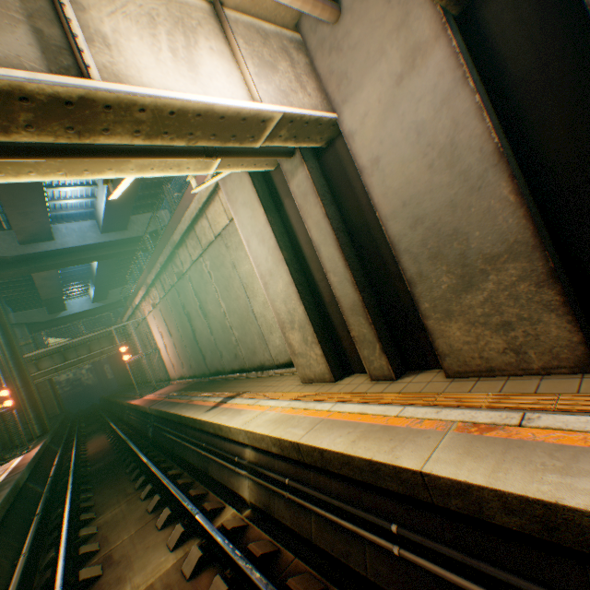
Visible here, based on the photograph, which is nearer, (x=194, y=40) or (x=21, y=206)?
(x=194, y=40)

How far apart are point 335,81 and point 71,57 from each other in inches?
126

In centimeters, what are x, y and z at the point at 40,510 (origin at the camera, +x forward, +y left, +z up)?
(893, 772, -652)

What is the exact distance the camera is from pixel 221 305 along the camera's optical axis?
1106cm

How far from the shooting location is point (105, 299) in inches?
1854

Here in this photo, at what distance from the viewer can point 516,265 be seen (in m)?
3.29

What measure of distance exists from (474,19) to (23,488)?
54.0ft

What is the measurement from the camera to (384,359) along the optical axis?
5031mm

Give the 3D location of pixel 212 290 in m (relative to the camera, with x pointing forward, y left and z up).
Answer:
(11.31, 3.16, 0.16)

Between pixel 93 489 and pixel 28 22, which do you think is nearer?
pixel 28 22

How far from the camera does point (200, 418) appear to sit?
25.7 ft

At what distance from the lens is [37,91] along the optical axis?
224cm

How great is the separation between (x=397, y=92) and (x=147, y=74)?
9.39ft

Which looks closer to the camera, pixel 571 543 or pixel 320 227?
pixel 571 543

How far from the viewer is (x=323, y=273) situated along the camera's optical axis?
19.8 ft

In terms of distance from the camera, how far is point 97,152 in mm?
3316

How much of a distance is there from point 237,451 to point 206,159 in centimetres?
568

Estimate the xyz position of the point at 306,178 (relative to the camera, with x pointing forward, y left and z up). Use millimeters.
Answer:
(5137, -201, 2031)

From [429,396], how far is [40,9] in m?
5.65

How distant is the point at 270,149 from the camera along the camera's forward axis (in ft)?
15.9

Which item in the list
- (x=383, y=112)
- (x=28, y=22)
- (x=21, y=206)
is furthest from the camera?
(x=21, y=206)

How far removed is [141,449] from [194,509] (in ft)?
26.7

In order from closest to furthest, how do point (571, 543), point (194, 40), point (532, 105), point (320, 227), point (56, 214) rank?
point (571, 543), point (532, 105), point (194, 40), point (320, 227), point (56, 214)
